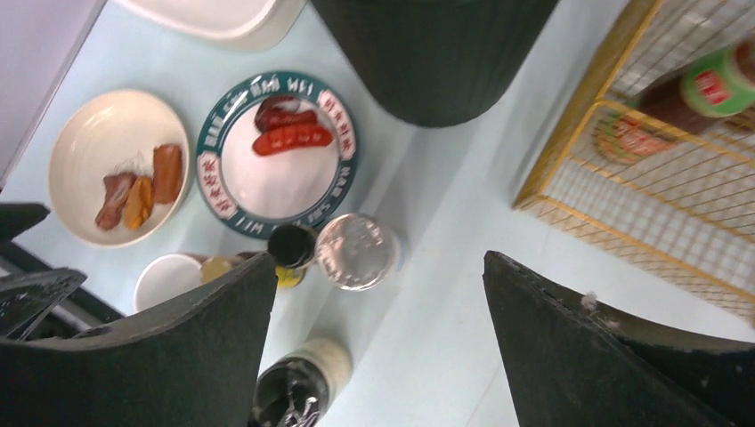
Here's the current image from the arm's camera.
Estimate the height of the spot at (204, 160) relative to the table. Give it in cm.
1.9 cm

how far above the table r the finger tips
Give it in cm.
27.9 cm

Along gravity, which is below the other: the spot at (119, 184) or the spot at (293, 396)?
The spot at (119, 184)

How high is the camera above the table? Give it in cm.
42.8 cm

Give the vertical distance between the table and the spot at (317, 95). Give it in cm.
1.5 cm

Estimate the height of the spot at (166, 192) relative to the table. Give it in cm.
1.8 cm

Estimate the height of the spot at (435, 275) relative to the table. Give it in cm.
0.0 cm

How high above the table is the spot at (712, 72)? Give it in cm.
18.0 cm

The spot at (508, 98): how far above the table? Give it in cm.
0.0 cm

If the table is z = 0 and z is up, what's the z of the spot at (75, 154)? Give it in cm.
1.5 cm

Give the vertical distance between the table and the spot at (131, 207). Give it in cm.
2.0 cm

